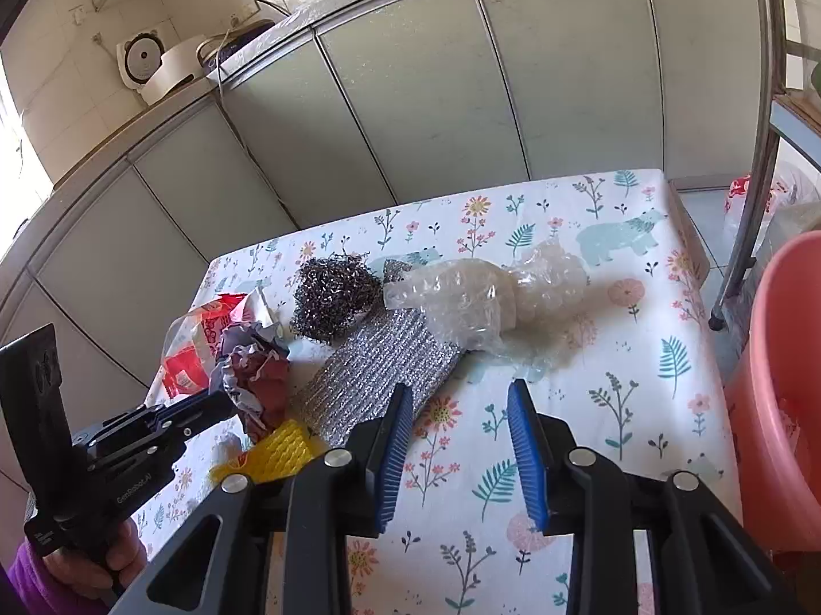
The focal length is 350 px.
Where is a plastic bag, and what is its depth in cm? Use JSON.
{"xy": [472, 301], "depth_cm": 17.3}
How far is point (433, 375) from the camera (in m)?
0.192
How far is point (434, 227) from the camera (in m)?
0.282
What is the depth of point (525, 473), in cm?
8.6
